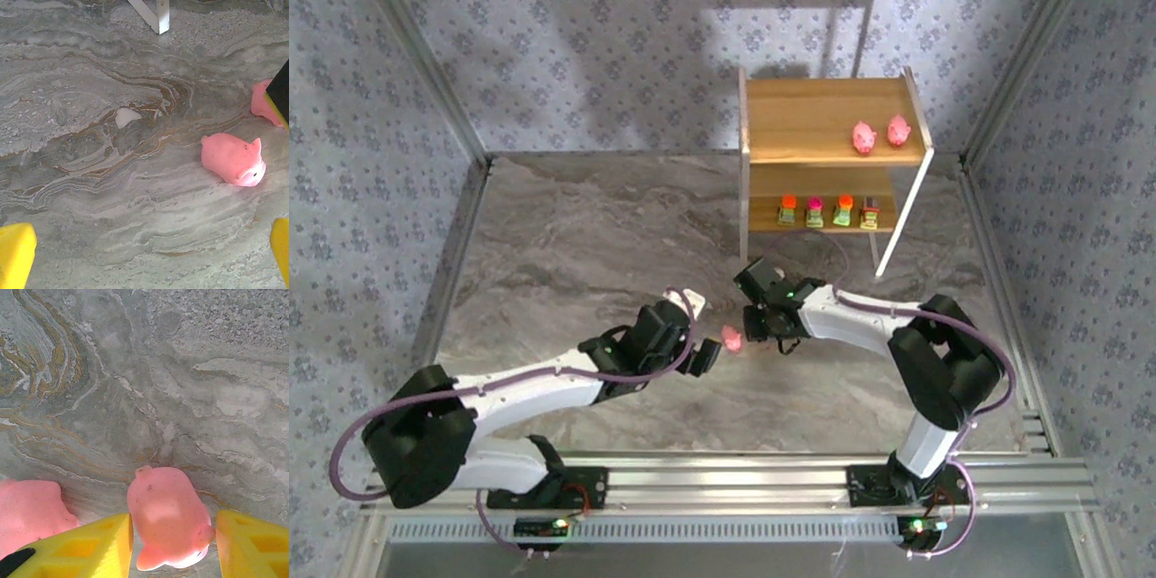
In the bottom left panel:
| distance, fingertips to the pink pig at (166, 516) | 9 mm |
